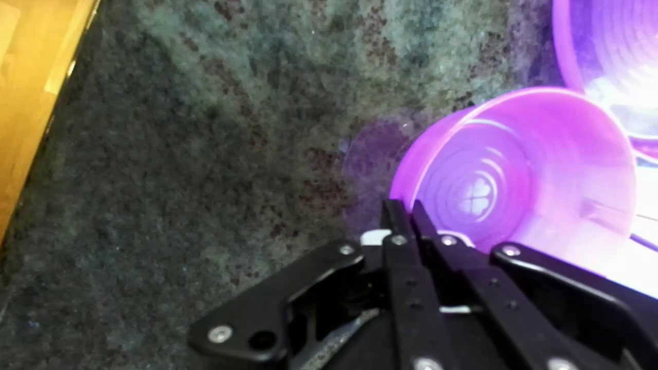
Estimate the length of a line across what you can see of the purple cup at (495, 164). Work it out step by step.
Actual size ~ 10.6 cm
Edges: (409, 148), (634, 191)
Size in the image = sqrt((634 - 409)**2 + (191 - 148)**2) = 229 px
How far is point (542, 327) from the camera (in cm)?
7.9
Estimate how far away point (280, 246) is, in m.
0.20
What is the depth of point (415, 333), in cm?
7.7
